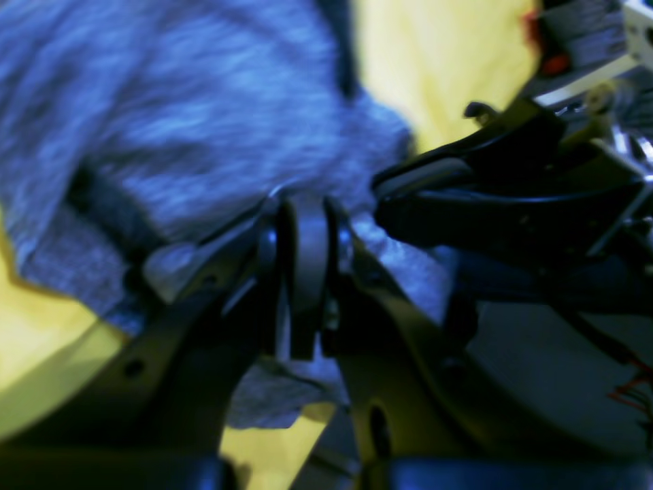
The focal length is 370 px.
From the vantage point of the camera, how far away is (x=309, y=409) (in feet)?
0.655

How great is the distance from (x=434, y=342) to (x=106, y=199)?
0.375ft

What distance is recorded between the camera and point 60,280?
0.116 m

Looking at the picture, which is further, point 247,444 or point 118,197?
point 247,444

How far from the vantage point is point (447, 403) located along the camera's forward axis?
0.187 ft

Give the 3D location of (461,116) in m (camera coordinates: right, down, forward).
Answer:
(0.123, -0.118, 0.349)

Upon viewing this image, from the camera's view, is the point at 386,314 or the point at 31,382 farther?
the point at 31,382

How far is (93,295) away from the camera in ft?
0.402

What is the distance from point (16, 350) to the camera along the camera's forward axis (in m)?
0.108

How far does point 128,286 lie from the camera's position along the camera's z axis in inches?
5.03

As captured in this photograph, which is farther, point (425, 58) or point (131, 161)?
point (425, 58)

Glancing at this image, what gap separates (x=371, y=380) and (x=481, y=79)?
0.393 m

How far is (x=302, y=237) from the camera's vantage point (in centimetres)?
9.3

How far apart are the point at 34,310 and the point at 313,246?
0.311 feet

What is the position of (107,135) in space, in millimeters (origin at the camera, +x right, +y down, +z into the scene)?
(-73, -37, 119)

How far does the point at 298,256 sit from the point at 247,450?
0.127m

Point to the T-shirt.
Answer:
(188, 116)

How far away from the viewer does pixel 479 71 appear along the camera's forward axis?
1.261ft
